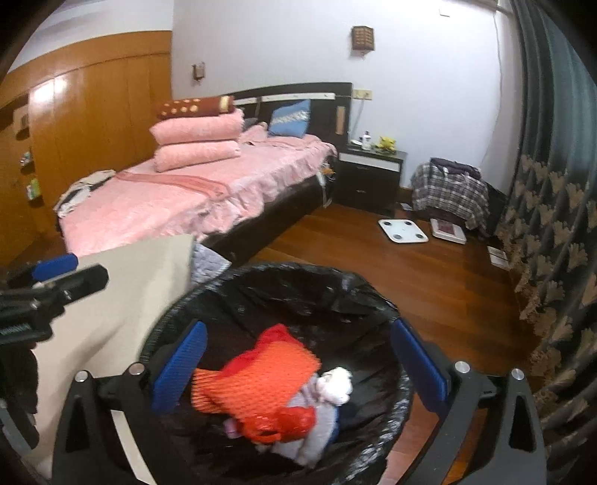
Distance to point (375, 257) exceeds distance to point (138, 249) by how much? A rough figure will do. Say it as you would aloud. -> Thirty-two inches
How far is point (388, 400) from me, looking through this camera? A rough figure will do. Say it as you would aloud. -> Seven inches
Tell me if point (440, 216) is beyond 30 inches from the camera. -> Yes
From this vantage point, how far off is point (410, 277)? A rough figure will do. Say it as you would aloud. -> Forty-four inches
